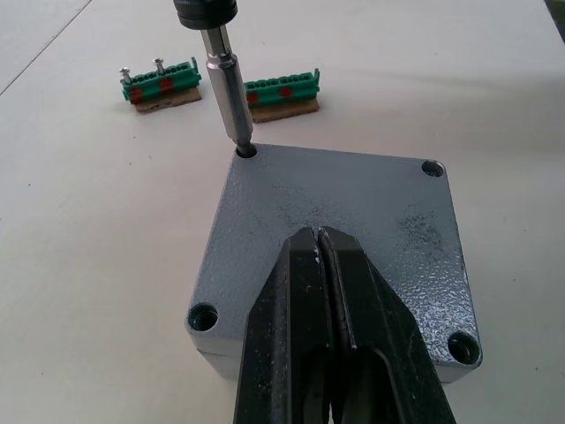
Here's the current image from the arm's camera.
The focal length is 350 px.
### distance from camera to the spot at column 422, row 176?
12.3 cm

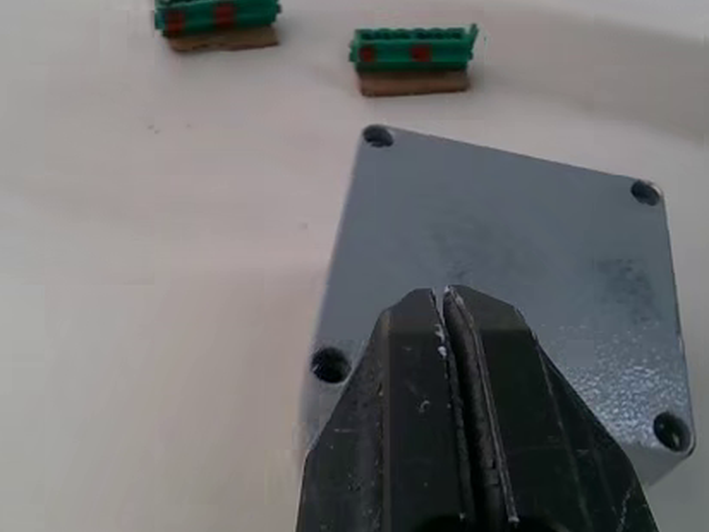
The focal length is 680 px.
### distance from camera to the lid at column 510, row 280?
13.4 cm

